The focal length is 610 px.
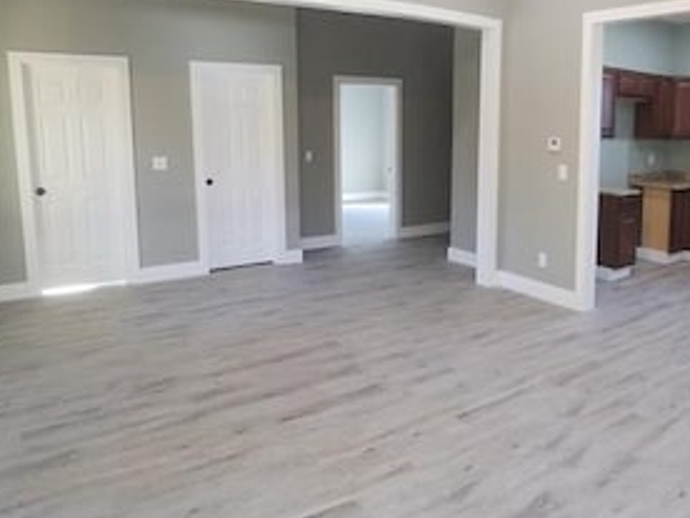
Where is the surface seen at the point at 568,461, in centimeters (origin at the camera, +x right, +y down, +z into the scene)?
(106, 93, 278)

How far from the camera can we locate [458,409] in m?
3.33

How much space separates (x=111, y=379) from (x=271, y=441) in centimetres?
130

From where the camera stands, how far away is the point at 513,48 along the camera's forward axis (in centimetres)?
516

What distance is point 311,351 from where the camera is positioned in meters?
4.23

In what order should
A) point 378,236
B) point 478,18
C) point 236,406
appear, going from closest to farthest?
point 236,406 → point 478,18 → point 378,236

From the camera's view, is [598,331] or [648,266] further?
[648,266]

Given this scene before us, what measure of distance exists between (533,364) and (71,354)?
3.03m

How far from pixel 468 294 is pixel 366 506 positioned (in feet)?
10.3

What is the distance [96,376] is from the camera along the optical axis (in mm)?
3947

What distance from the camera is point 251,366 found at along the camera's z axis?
4017mm

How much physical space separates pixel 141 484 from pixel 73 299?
3.21 metres

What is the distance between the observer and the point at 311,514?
2.56 metres

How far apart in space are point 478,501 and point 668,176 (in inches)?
235

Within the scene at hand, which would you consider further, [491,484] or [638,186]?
[638,186]

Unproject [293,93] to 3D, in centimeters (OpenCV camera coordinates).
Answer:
(-49, -178, 647)

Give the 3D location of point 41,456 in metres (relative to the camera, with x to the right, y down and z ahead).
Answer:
(-1.35, 0.89, 3.09)

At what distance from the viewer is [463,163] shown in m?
6.48

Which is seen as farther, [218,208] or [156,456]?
[218,208]

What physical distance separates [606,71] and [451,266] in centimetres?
261

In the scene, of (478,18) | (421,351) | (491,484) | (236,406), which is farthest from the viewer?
(478,18)

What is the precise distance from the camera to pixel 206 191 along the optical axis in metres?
6.28

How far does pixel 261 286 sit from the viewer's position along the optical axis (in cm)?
589
